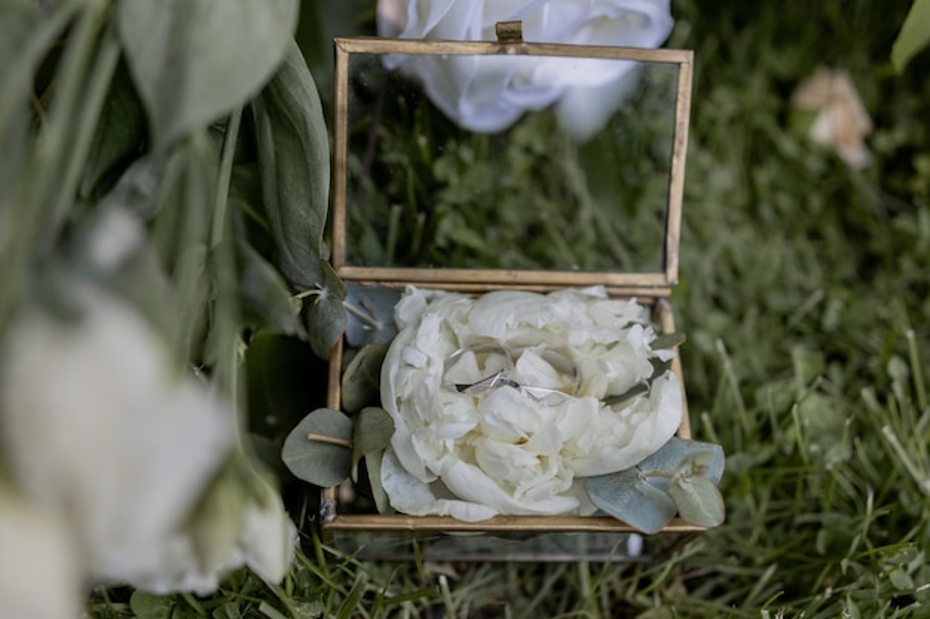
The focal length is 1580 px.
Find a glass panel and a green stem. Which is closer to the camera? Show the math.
Glass panel: pixel (510, 164), depth: about 56.6 cm
Green stem: pixel (225, 177), depth: about 40.6 cm
Depths: 40.6 < 56.6
Closer to the camera: green stem
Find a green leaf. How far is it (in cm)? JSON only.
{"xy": [294, 169], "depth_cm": 43.5}
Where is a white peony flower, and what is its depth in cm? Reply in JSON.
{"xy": [519, 401], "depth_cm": 42.5}
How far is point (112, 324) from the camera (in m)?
0.320
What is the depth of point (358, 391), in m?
0.458
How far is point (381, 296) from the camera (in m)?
0.476
